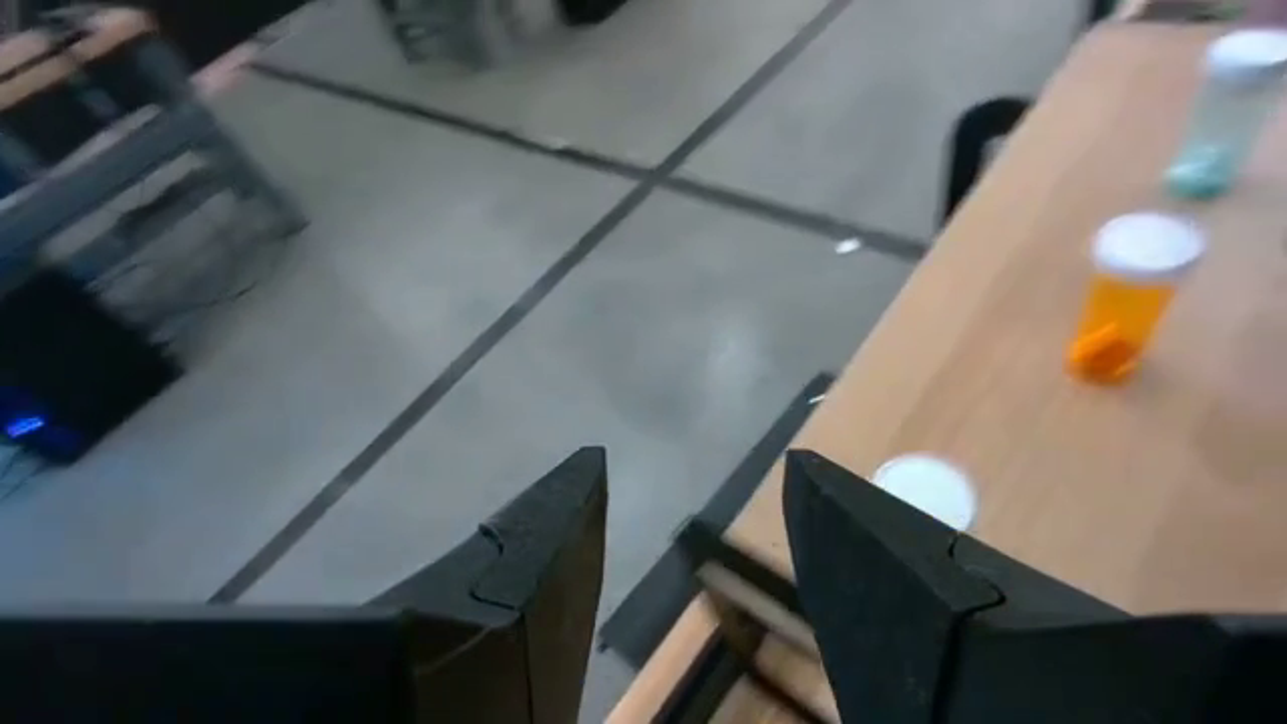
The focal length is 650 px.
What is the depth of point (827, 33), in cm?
240.6
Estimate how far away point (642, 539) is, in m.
1.364
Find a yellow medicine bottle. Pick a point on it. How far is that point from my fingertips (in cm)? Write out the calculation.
Where the fingertips would meet: at (708, 481), depth ~ 11.0 cm
Yellow medicine bottle: at (1151, 244), depth ~ 19.9 cm
Forward = object depth - fingertip depth = 19.9 - 11.0 = 8.9 cm
Right of the fingertips ~ 14.6 cm
Down from the fingertips ~ -5.7 cm
Straight-line distance = sqrt(forward**2 + right**2 + down**2) = sqrt(8.9**2 + 14.6**2 + (-5.7)**2) = 18.0 cm
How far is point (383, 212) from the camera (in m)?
2.475
